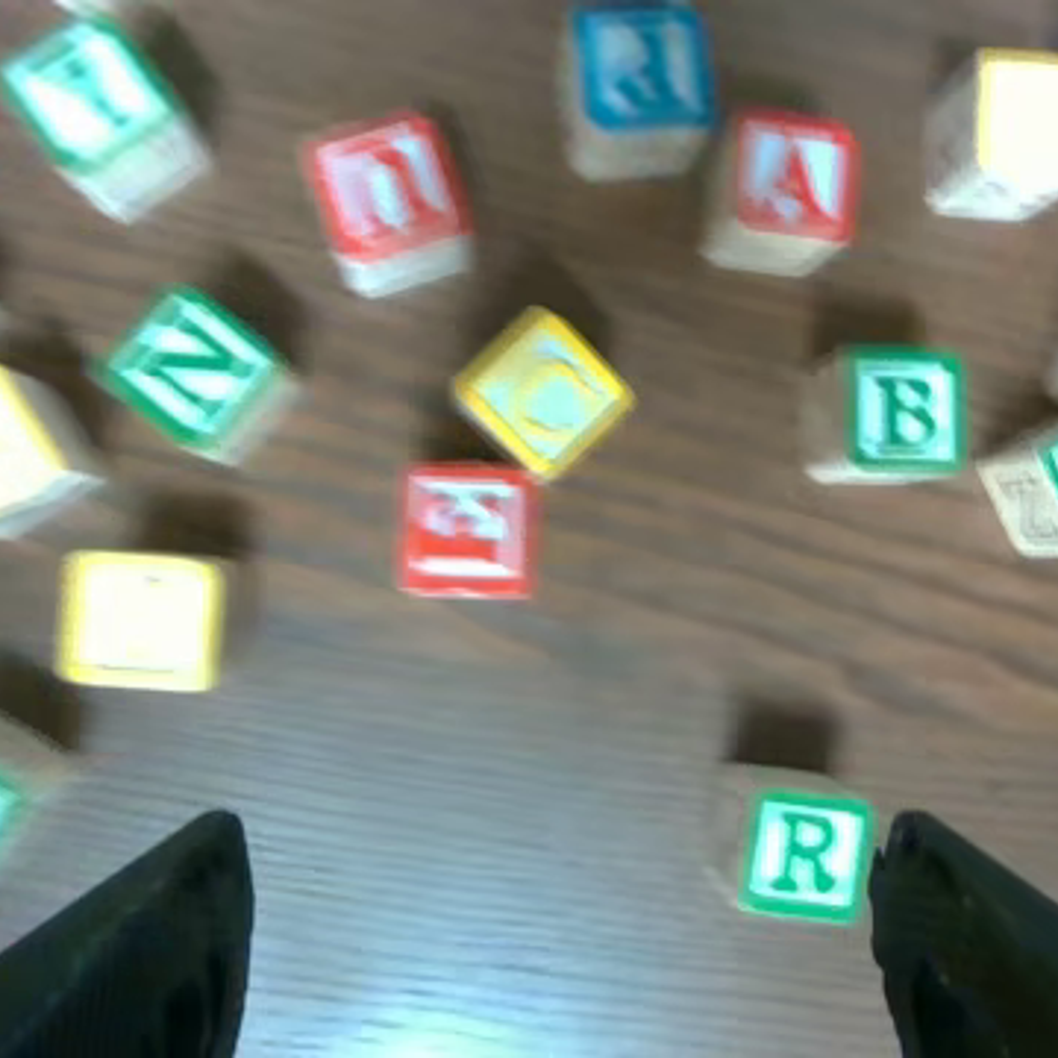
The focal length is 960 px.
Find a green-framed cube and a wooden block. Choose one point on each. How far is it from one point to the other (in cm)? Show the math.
Green-framed cube: pixel (201, 371), depth ≈ 21.7 cm
Wooden block: pixel (545, 398), depth ≈ 22.7 cm
Difference across the image ≈ 7.8 cm
Depth difference = 22.7 - 21.7 = 1.0 cm
Distance = sqrt(difference across the image^2 + depth difference^2) = sqrt(7.8^2 + 1.0^2) = 7.9 cm
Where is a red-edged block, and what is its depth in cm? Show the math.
Pixel: (468, 539)
Edge pixels: (404, 528), (534, 533)
Span in the image = sqrt((534 - 404)^2 + (533 - 528)^2) = 130 px
True span ≈ 3.0 cm
Distance from the camera = focal length * true span / span in the image = 960 * 3.0 / 130 = 22.2 cm
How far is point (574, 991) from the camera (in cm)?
25.3
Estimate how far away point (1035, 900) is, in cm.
7.4
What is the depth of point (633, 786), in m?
0.256
